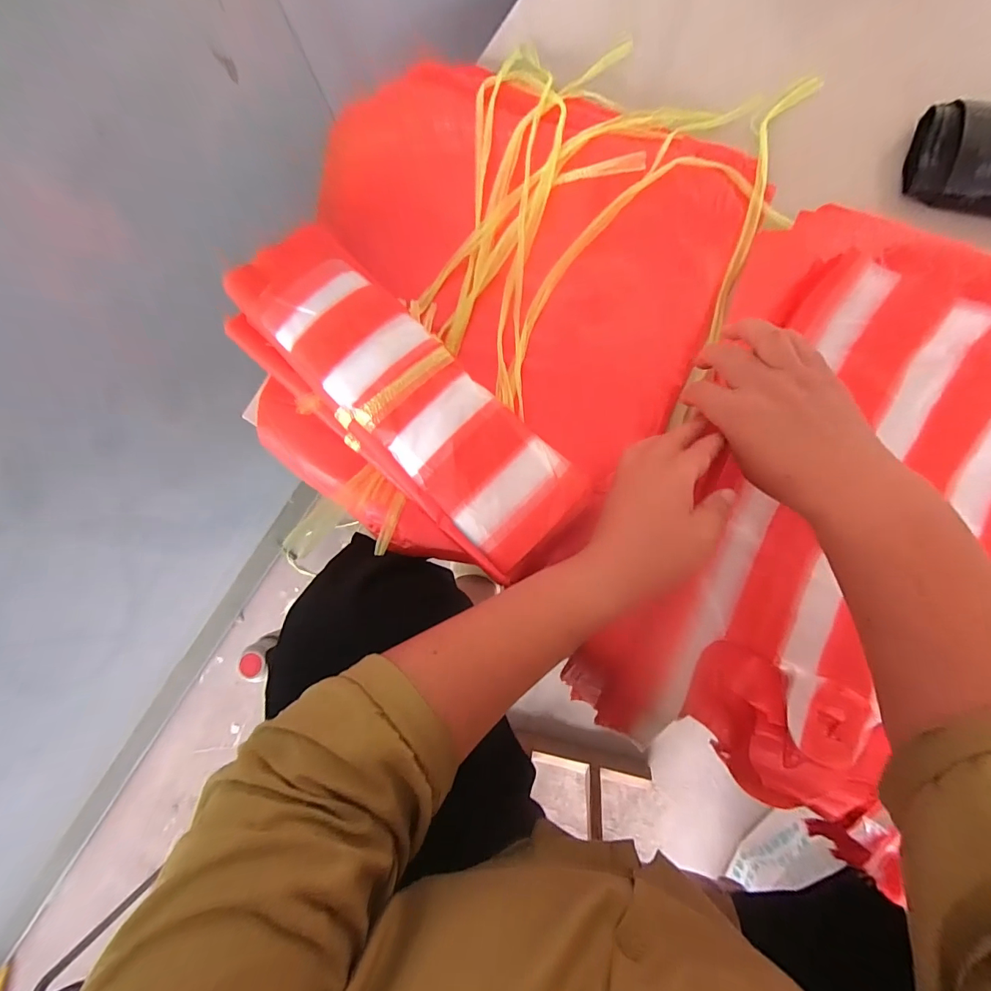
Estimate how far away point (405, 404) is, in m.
0.338
